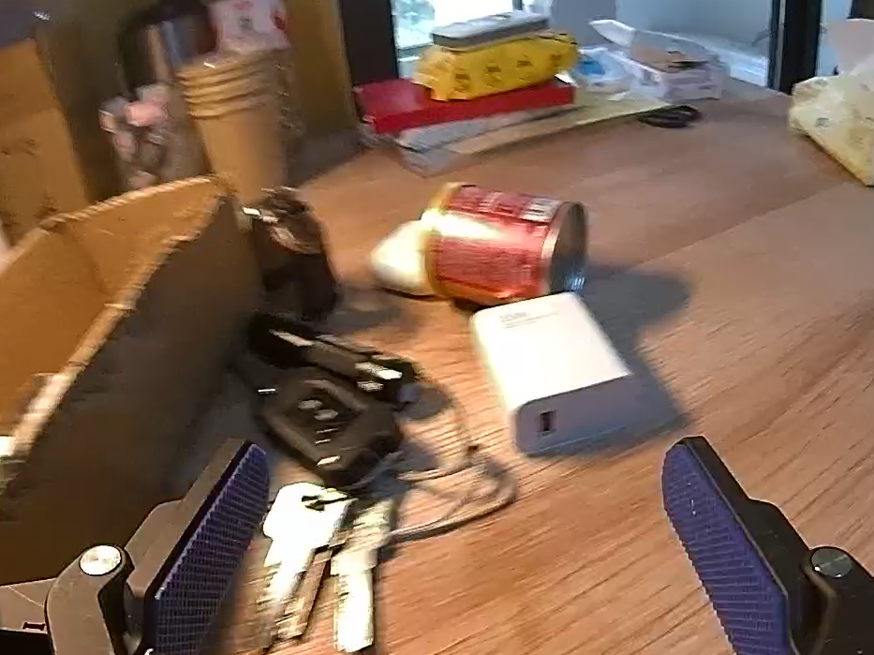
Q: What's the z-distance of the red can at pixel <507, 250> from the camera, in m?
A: 0.240
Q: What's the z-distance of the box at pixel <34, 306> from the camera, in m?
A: 0.244
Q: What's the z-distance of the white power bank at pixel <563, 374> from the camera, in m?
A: 0.197
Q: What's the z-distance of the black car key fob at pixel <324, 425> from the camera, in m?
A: 0.200
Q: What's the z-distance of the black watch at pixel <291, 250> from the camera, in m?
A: 0.241
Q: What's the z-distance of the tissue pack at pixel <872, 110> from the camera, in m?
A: 0.347
